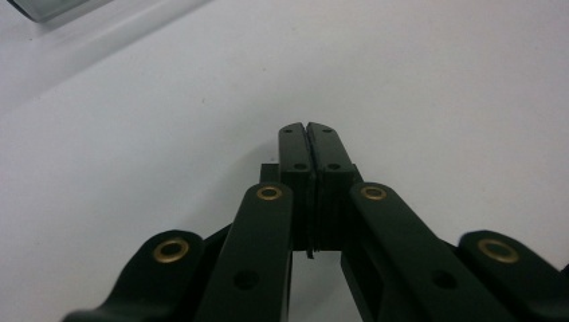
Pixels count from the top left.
Check whether the distance from the camera to pixel [106, 243] exceeds 0.16 meters. Return JSON. -> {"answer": false}
Calculate the distance from pixel [66, 188] to pixel [106, 243]. [m] Round it. Return JSON. -> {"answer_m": 0.03}
farther from camera: pixel [439, 50] or pixel [66, 188]? Return JSON. -> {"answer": "pixel [439, 50]"}
Identify the one closer to the camera: pixel [199, 208] or pixel [282, 282]. Return JSON. -> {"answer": "pixel [282, 282]"}
What's the camera's distance to pixel [479, 87]? [m] Round it. Return JSON. -> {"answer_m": 0.13}
Could you tell me how far apart pixel [322, 148] and pixel [439, 50] really are? [m] Round it. Return JSON. -> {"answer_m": 0.09}
